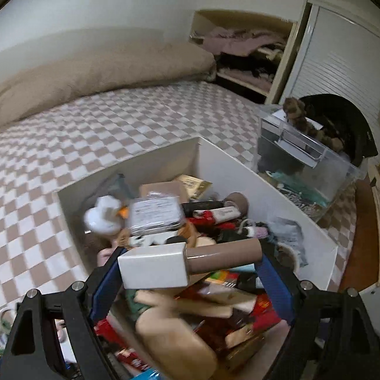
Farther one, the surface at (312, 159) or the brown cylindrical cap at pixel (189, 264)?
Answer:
The surface at (312, 159)
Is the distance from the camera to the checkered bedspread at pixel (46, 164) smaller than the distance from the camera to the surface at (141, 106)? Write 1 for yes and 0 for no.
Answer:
1
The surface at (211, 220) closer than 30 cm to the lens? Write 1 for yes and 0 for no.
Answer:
1
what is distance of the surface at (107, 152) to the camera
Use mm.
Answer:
Roughly 420 mm
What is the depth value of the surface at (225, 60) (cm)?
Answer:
Roughly 103.1 cm
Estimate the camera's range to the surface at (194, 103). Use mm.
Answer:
Roughly 744 mm
